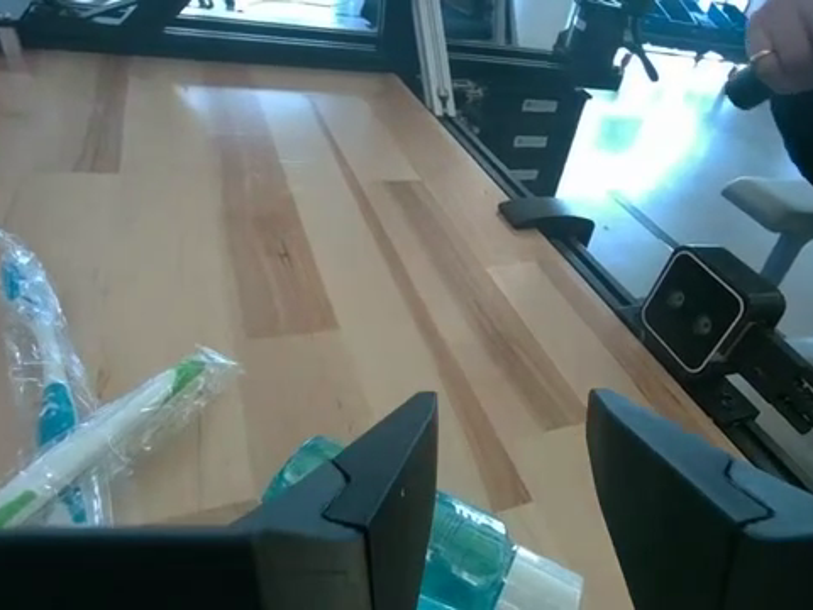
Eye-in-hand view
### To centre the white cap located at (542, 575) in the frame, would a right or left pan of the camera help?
Right

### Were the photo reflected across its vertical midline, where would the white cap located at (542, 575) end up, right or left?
Left

